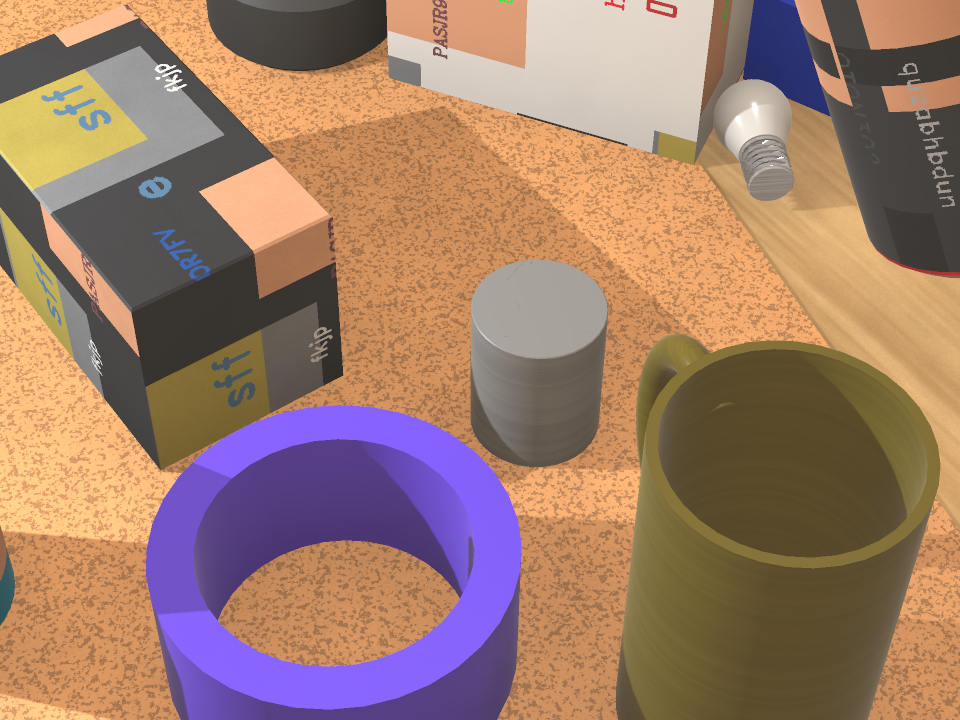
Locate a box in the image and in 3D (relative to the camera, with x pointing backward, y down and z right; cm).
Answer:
(161, 237), at (-55.8, -3.6, -9.4)

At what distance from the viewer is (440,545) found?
55.6 centimetres

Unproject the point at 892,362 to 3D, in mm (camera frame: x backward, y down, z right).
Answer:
(-627, 1, 136)

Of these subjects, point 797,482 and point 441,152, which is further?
point 441,152

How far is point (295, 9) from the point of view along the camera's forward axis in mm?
697

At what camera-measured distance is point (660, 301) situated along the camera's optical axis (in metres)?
0.64

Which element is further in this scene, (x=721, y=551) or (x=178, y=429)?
(x=178, y=429)

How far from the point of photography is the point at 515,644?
531 millimetres

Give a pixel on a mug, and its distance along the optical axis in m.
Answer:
(779, 489), 0.515 m

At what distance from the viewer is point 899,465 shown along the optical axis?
1.553 feet

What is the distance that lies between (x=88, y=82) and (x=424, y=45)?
14.4 cm

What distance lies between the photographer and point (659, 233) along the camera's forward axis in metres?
0.67

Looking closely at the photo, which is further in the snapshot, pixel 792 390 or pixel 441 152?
pixel 441 152

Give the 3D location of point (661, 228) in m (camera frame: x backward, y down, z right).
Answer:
(-0.667, -0.046, 0.064)

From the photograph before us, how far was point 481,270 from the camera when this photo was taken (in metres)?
0.65

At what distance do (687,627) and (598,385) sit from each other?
0.13m

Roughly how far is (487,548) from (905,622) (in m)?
0.13

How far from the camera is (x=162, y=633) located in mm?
502

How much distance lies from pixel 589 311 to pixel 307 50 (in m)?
0.20
